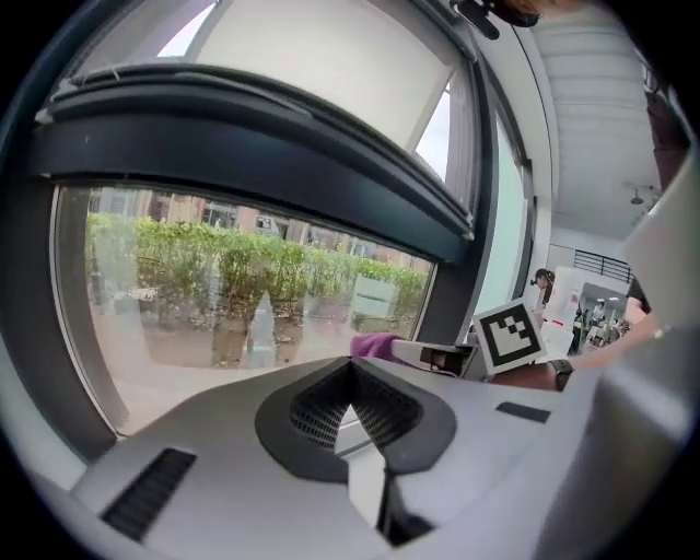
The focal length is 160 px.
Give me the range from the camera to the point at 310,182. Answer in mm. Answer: approx. 160 millimetres
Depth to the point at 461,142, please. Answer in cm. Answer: approx. 34.1 centimetres
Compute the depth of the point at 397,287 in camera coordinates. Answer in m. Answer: approx. 0.414 metres
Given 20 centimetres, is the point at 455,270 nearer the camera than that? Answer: nope
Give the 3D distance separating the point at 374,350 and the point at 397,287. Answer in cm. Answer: approx. 21.0 centimetres
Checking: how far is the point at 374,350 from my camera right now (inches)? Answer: approx. 9.6 inches
